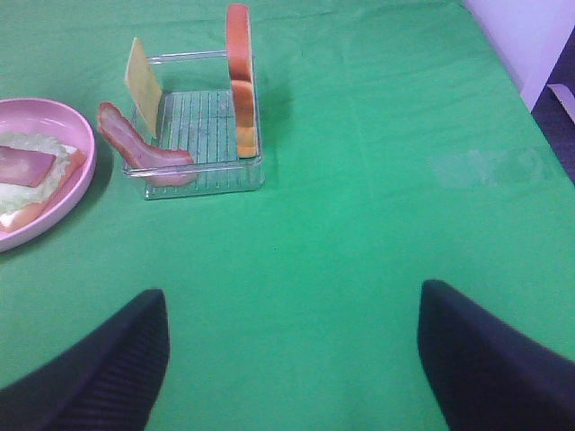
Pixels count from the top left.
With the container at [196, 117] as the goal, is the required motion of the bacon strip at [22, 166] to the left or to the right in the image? right
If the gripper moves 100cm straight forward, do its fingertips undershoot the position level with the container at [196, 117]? No
